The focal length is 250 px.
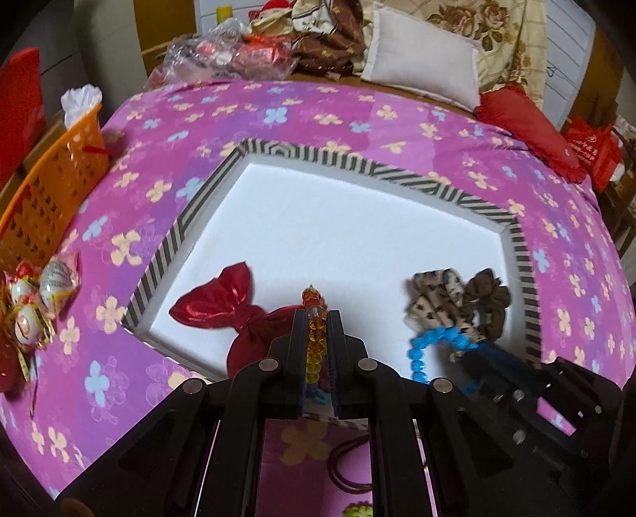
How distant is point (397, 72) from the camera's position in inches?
21.59

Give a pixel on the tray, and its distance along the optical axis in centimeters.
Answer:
(398,171), 22.9 centimeters

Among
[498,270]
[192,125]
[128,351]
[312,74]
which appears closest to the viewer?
[128,351]

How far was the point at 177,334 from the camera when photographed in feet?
0.55

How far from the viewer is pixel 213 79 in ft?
1.57

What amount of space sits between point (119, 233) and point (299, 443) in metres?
0.28

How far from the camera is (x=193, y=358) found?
161 mm

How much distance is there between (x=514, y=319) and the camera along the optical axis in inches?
7.00

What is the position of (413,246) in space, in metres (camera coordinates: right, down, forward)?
(0.095, -0.013, 0.222)

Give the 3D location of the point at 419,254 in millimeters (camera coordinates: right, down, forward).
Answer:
(99, -5, 218)

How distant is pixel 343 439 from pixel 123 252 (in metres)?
0.27

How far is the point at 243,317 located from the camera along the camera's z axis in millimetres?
160

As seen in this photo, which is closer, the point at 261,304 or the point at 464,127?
the point at 261,304

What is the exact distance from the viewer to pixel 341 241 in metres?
0.22

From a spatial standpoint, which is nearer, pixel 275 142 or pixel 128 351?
pixel 128 351

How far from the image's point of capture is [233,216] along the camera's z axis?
231mm

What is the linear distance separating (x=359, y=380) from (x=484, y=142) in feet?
1.55

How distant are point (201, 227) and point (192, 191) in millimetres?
72
